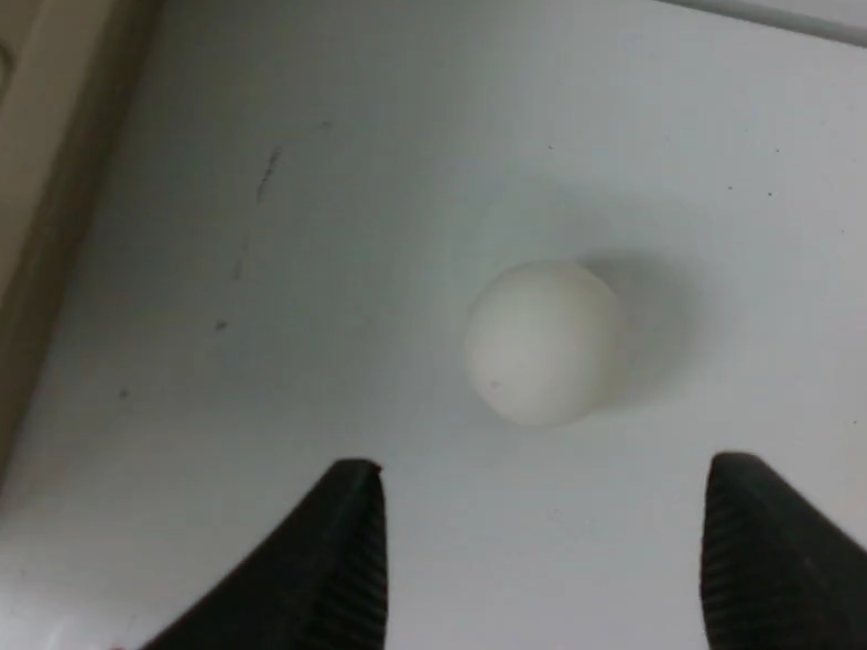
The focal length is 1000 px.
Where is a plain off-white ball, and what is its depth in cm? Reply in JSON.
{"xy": [546, 312], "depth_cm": 22.0}
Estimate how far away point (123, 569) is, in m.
0.247
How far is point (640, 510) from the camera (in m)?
0.249
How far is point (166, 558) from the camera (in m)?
0.247
